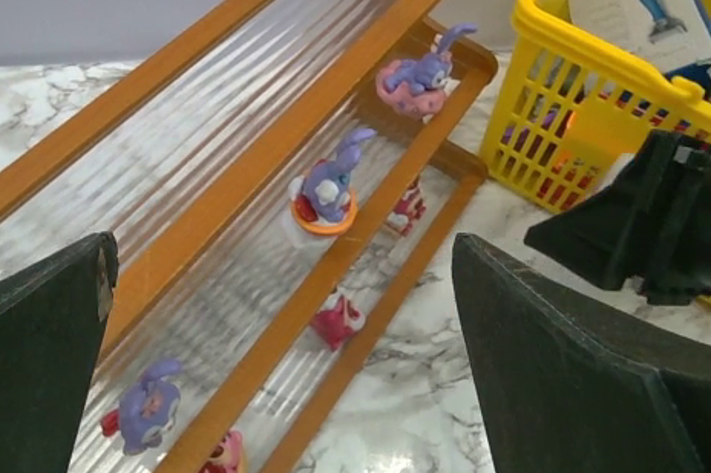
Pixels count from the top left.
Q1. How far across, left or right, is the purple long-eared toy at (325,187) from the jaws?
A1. Right by 1.8 centimeters

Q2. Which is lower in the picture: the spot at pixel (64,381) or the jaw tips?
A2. The spot at pixel (64,381)

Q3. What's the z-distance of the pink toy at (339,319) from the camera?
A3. 50.4 centimeters

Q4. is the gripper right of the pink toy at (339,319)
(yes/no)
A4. No

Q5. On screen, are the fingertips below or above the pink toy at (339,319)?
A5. Above

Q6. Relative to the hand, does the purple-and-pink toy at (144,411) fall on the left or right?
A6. Left

